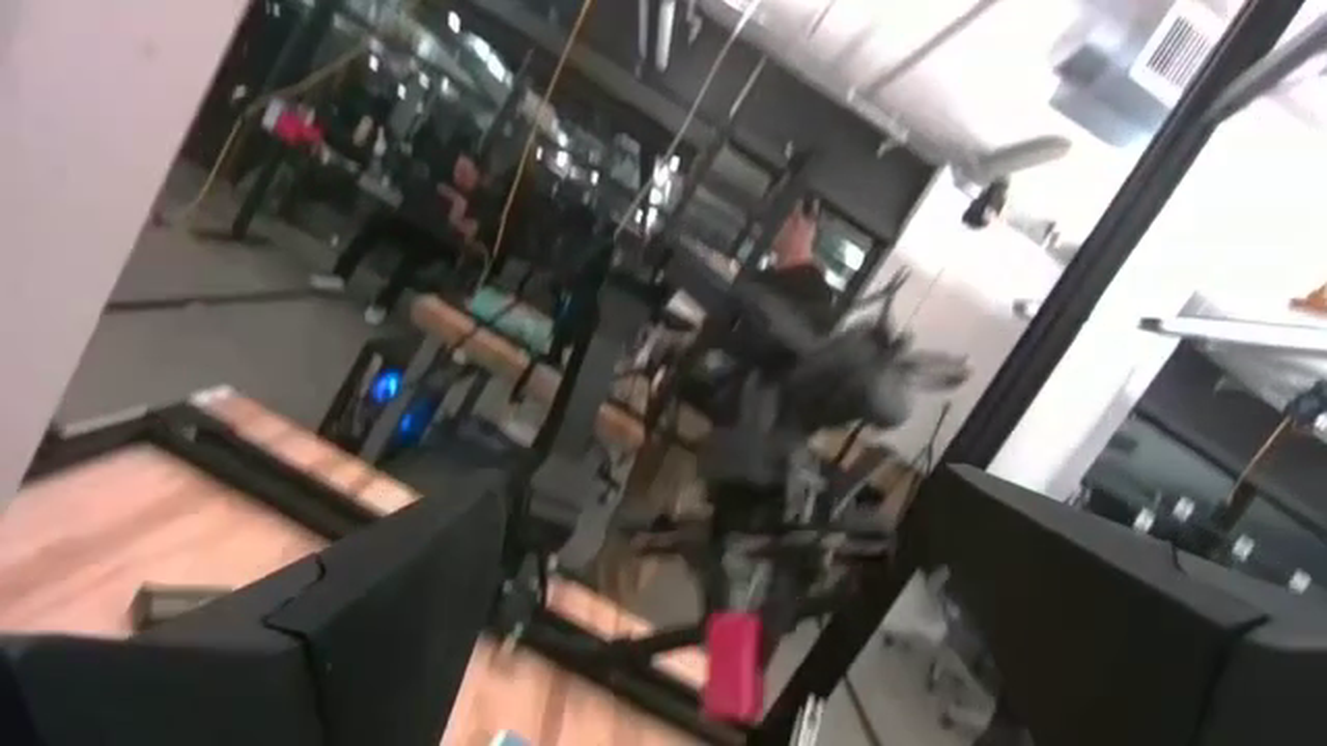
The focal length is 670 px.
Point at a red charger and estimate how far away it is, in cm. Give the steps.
Location: (735, 682)
Edge pixels: (708, 668), (761, 668)
Apparent size = 761 - 708 = 53 px
Physical size ≈ 3.1 cm
Depth = focal length * physical size / apparent size = 670 * 3.1 / 53 = 39.2 cm
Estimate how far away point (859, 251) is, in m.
4.652
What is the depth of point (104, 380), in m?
2.280
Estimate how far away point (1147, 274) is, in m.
3.819
